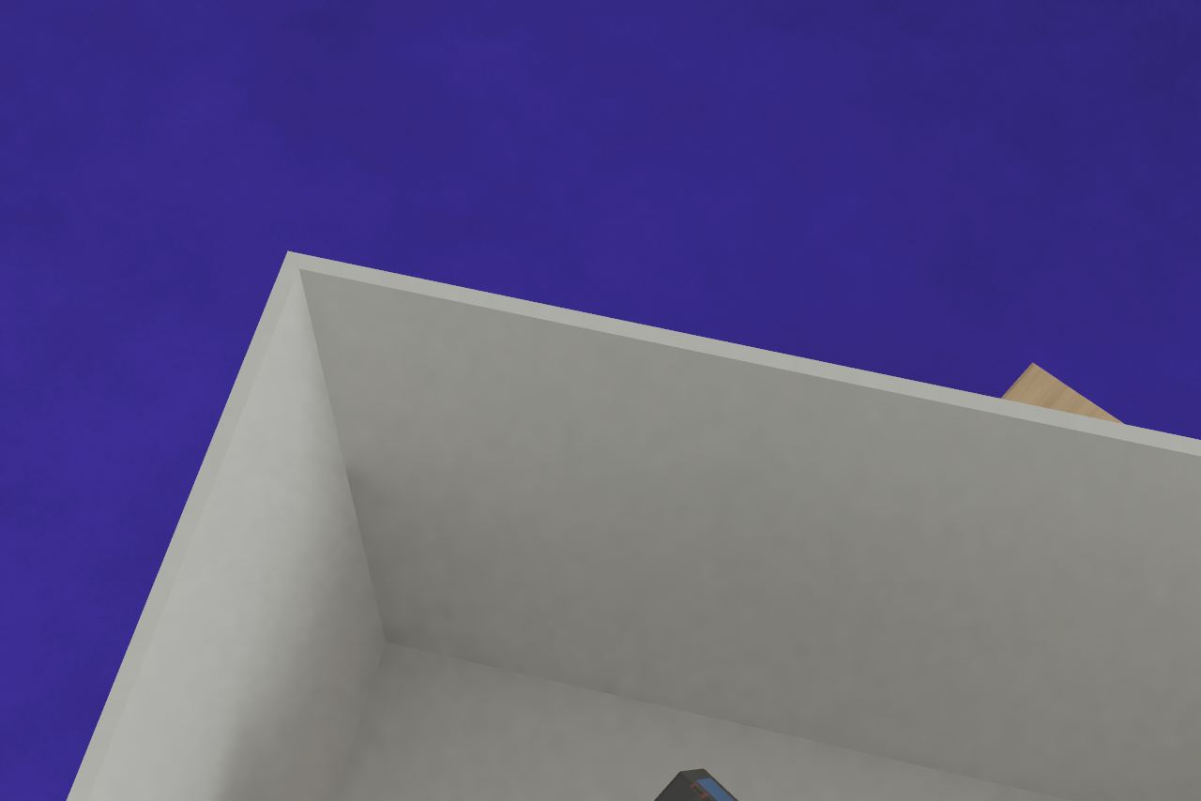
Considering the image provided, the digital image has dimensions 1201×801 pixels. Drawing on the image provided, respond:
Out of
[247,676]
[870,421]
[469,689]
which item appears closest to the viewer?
[870,421]

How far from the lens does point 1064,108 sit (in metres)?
0.762

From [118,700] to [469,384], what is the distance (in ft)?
0.410

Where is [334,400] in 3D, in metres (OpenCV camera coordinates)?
(-0.070, 0.000, 0.506)

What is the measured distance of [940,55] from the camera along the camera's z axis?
2.544 ft

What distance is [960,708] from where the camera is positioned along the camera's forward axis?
0.575 meters

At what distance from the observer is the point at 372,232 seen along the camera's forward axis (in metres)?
0.730

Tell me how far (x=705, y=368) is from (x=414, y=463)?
0.111m

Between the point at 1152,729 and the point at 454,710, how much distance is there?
21.9 cm

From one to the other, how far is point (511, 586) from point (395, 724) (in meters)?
0.079

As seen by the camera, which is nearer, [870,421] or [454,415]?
[870,421]

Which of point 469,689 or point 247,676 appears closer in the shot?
point 247,676

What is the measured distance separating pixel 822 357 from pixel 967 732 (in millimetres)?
166

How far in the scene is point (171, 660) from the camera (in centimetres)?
42.2

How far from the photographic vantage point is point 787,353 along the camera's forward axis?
2.306ft

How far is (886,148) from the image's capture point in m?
0.751

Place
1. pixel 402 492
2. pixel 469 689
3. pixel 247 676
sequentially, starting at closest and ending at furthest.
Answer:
pixel 247 676, pixel 402 492, pixel 469 689

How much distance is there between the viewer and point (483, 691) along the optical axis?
63.2 cm

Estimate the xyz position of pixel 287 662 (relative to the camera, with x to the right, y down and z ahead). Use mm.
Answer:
(-84, 71, 521)

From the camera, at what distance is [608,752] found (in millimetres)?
621

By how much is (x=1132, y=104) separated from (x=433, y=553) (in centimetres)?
36.0

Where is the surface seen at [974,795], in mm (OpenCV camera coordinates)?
(119, 126, 614)

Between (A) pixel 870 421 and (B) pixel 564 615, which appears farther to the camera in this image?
(B) pixel 564 615
